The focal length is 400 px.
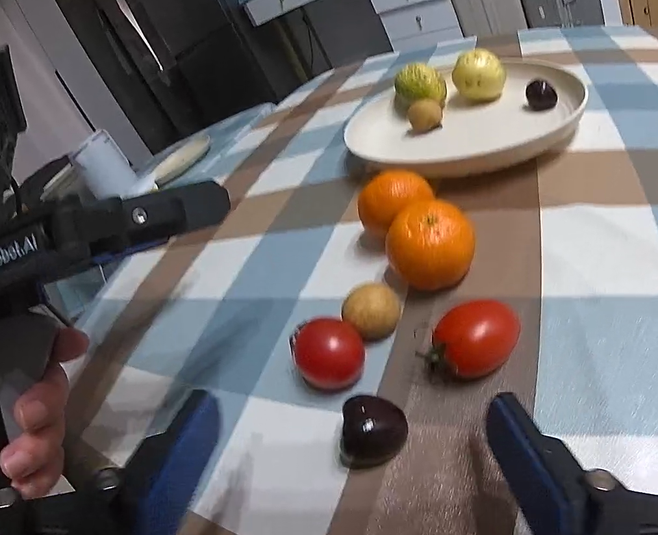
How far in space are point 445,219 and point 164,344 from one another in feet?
0.686

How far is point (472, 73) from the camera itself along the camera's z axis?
0.302 meters

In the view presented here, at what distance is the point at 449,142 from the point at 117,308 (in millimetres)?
337

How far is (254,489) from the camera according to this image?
0.153 m

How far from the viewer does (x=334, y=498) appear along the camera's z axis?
0.136 m

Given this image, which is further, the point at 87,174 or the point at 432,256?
the point at 87,174

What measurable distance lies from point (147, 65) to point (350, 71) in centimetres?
240.3

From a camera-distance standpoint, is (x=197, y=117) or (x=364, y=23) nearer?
(x=364, y=23)

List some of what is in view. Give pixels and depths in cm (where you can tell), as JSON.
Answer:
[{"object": "dark plum", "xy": [373, 430], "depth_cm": 13.2}, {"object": "cream plate", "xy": [496, 145]}, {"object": "small tan fruit", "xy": [371, 309], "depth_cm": 17.6}]

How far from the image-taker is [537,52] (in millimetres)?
396

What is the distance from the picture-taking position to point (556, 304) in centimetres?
15.6

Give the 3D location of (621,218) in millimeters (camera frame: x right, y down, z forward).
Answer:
(156, -29, 171)

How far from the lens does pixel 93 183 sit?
1070mm

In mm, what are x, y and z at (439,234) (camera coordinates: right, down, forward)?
(50, -15, 176)

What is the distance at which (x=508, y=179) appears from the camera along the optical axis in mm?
235

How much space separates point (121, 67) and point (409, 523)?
3216mm

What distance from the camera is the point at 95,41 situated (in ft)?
7.526

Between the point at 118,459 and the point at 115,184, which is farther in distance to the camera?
the point at 115,184
